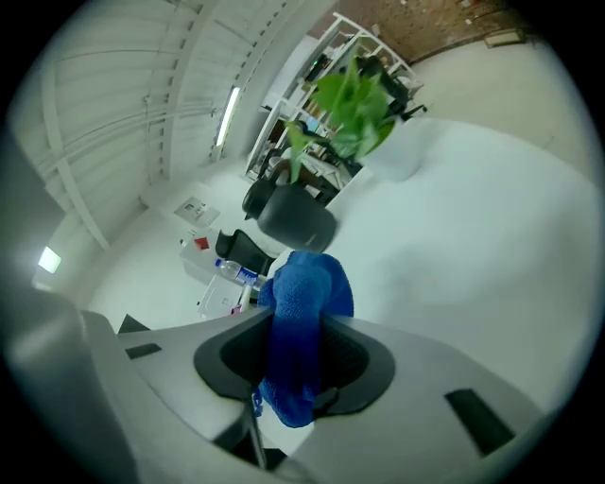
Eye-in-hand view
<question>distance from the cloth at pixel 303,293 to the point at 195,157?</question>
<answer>3.80m</answer>
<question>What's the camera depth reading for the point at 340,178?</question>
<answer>1.36m</answer>
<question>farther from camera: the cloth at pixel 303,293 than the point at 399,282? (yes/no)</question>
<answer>no</answer>
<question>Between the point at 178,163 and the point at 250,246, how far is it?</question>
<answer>2.55m</answer>
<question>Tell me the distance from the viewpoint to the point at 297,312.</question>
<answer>0.09m</answer>
